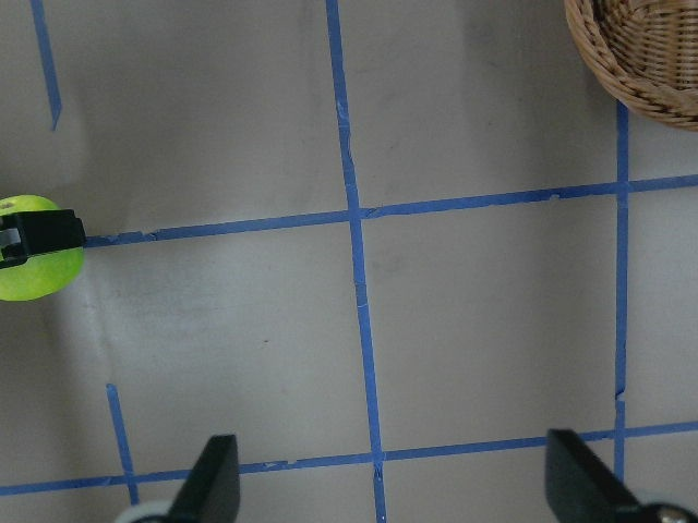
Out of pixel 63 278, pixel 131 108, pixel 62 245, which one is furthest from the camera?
pixel 131 108

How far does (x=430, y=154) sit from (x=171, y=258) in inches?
9.77

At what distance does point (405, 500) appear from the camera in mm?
505

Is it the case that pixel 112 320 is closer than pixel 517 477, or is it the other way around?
pixel 112 320

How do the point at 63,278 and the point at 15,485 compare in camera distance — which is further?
the point at 15,485

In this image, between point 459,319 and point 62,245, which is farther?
point 459,319

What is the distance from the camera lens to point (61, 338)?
0.470 metres

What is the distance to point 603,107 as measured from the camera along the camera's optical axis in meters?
0.429

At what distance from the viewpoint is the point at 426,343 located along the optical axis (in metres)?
0.472

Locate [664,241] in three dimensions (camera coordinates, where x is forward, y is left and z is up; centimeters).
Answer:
(45.3, -27.9, 1.5)

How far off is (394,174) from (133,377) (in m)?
0.309

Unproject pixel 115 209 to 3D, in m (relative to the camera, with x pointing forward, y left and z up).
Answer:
(0.445, 0.213, 0.043)

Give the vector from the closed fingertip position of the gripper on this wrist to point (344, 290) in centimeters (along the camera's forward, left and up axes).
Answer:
(30.1, 2.1, 3.0)

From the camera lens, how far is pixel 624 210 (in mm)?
447

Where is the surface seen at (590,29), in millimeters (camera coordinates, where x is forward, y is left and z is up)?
(351, -164, 160)

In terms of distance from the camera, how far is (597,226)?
450 mm

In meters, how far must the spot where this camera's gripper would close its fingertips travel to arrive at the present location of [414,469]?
0.372

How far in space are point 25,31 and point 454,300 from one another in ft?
1.421

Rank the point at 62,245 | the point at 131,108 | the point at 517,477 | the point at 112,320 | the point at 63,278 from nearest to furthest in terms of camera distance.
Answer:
the point at 62,245
the point at 63,278
the point at 131,108
the point at 112,320
the point at 517,477

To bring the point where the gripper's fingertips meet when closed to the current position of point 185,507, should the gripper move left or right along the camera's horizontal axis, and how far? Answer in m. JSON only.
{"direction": "left", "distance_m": 0.048}

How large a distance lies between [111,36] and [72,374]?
30.8cm

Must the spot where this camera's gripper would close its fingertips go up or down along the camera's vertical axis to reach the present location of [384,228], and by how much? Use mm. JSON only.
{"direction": "up", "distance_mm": 87}

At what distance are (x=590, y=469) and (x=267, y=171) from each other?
1.206 ft

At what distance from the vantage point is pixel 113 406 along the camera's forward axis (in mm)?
484

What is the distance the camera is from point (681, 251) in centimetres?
45.5

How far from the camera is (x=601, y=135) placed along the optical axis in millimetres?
434

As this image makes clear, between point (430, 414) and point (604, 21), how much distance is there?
1.234ft
